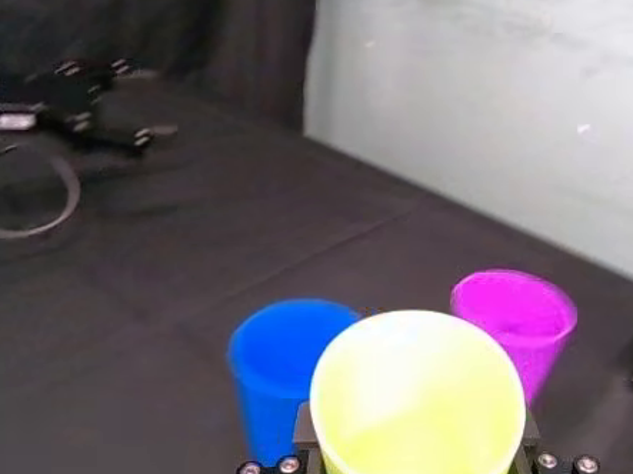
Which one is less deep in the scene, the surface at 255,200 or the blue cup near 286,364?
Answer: The closer one is the blue cup near 286,364.
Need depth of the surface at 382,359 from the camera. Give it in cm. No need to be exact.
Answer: The camera is 18 cm from the surface at 382,359.
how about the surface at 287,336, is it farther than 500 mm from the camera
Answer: no
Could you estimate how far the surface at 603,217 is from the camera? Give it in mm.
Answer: Somewhere near 737 mm.
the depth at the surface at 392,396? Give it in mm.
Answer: It's 182 mm away.
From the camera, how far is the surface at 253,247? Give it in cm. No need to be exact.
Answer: Somewhere near 49 cm.
